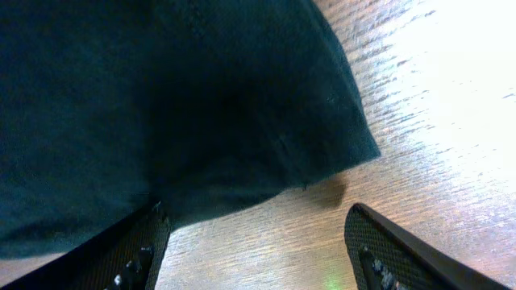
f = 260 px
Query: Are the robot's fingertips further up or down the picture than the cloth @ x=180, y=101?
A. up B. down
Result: B
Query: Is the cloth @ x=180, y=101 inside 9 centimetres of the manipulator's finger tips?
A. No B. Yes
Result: B
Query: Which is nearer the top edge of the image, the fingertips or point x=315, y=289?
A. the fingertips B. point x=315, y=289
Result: A
